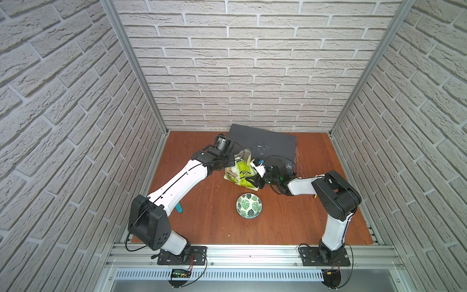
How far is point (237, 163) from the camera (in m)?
0.865
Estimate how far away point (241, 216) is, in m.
0.805
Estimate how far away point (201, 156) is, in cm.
58.2
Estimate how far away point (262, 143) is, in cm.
112.0
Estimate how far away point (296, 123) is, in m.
1.229
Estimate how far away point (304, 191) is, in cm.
65.1
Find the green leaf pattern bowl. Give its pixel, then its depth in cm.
(249, 205), 89.0 cm
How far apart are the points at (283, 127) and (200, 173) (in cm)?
86.5
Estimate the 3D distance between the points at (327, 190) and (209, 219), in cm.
56.9
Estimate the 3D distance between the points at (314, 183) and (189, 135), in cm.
90.4
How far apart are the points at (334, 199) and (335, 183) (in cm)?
8.4
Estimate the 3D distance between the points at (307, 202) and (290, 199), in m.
0.085
